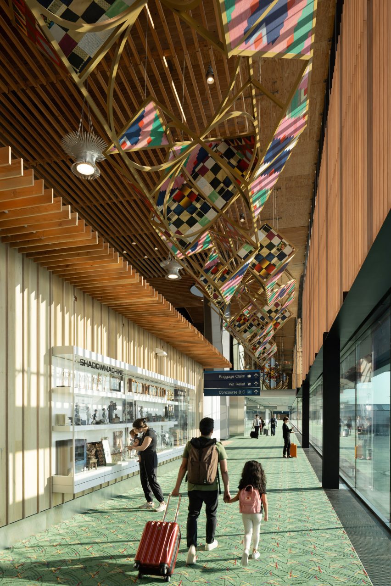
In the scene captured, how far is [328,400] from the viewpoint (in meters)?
9.93

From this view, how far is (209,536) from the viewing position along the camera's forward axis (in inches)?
213

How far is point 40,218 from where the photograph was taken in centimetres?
574

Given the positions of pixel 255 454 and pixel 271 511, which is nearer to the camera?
pixel 271 511

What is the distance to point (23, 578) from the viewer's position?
15.4 feet

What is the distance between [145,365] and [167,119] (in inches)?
251

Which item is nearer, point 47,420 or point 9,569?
point 9,569

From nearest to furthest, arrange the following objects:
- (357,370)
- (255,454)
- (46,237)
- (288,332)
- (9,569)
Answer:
(9,569)
(46,237)
(357,370)
(255,454)
(288,332)

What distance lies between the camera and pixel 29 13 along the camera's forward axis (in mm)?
3404

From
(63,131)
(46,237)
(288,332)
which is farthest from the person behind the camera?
(288,332)

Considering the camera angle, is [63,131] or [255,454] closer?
[63,131]

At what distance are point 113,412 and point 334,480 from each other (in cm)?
463

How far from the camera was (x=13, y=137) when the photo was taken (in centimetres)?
784

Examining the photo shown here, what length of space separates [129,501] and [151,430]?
1.76 metres

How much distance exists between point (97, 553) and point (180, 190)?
4407 mm

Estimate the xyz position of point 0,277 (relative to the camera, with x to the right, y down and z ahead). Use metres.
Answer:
(-2.40, -0.19, 6.17)

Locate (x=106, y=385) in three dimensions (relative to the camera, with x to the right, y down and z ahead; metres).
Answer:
(-1.57, 1.63, 8.81)

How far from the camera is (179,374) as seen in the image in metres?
16.4

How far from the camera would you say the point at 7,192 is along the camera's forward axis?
5109 mm

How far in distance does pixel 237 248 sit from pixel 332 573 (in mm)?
6054

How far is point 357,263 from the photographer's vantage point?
18.6 feet

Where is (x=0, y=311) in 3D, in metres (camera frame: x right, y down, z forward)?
(-2.36, 0.22, 6.07)

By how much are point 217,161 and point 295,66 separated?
484cm
